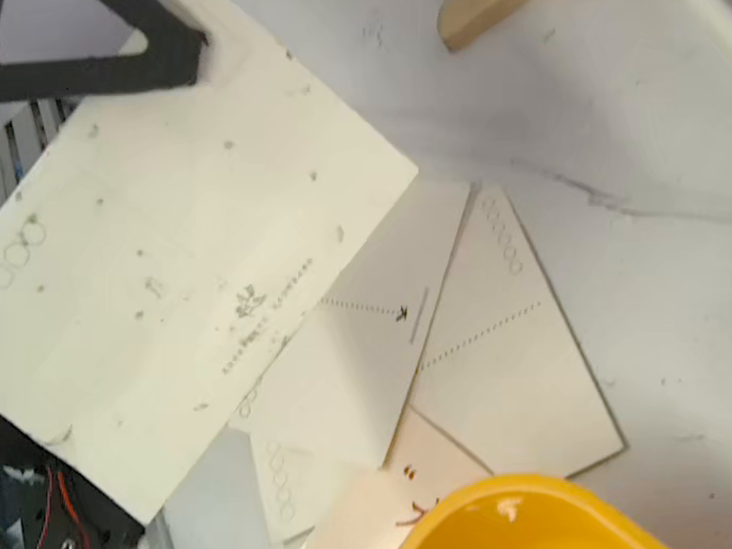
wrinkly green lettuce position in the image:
not in view
